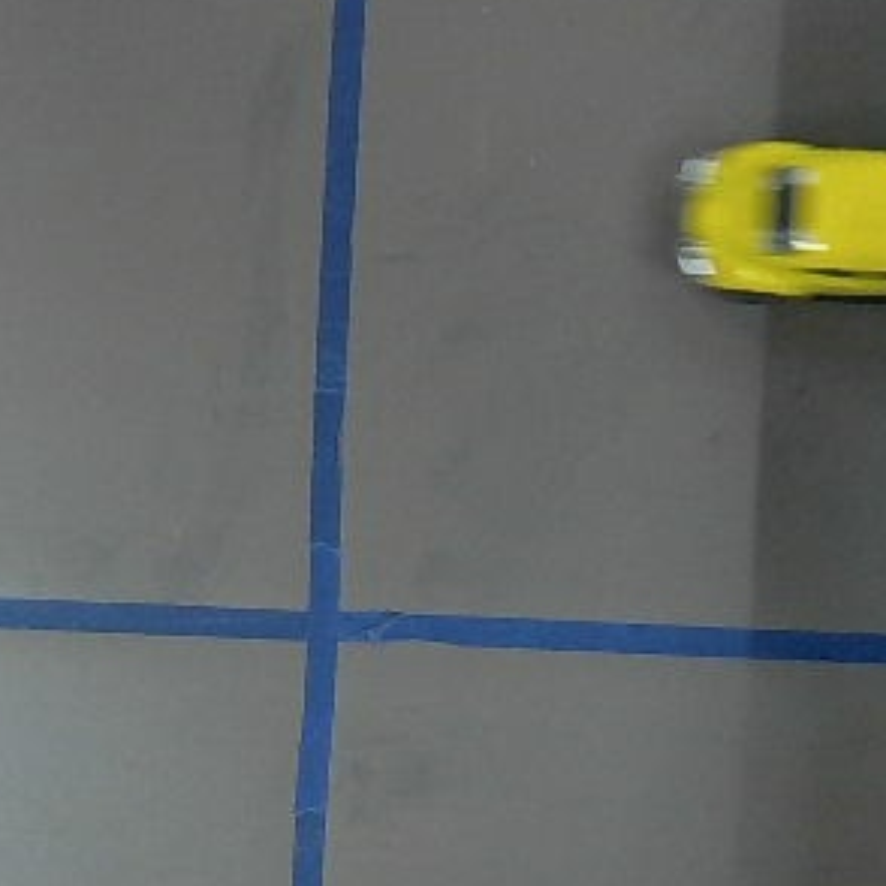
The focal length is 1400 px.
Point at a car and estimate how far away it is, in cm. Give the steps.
Position in the image: (788, 218)
Opposite edges: (858, 296), (865, 152)
Span in the image = √((865 − 858)² + (296 − 152)²) = 144 px
Physical span ≈ 4.3 cm
Distance from the camera = focal length × physical span / span in the image = 1400 × 4.3 / 144 = 41.8 cm
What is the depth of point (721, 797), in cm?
46.4
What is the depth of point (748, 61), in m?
0.447
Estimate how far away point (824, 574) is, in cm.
45.8
